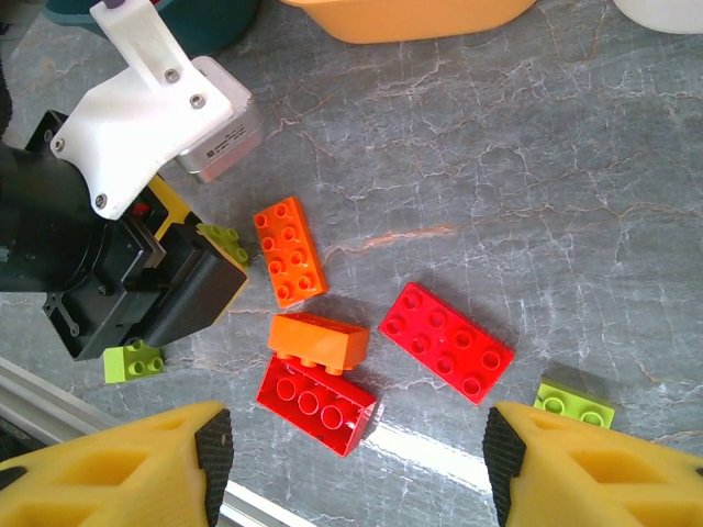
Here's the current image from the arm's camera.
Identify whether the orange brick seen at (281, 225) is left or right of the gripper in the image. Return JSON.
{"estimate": "left"}
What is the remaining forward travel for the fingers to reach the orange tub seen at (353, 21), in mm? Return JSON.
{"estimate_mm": 193}
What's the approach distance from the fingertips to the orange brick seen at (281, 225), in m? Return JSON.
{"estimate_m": 0.183}
